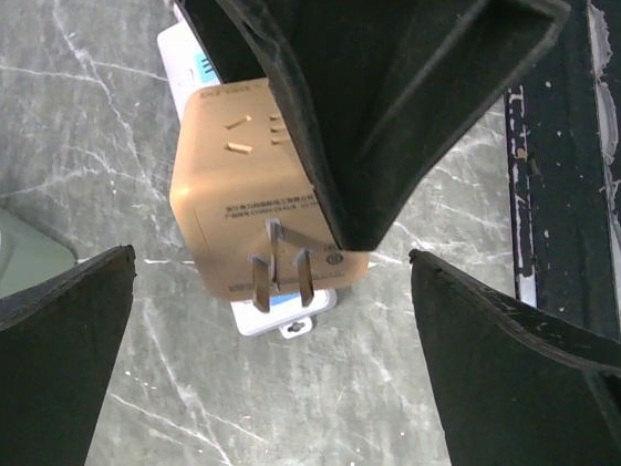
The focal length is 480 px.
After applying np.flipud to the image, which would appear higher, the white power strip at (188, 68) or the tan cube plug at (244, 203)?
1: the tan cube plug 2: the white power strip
1: the tan cube plug

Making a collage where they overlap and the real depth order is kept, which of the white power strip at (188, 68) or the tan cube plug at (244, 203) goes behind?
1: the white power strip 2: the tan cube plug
1: the white power strip

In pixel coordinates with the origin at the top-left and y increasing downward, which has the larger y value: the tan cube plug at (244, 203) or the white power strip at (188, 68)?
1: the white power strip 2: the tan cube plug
2: the tan cube plug

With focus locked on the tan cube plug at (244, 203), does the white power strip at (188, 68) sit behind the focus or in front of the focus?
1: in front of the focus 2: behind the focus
2: behind the focus

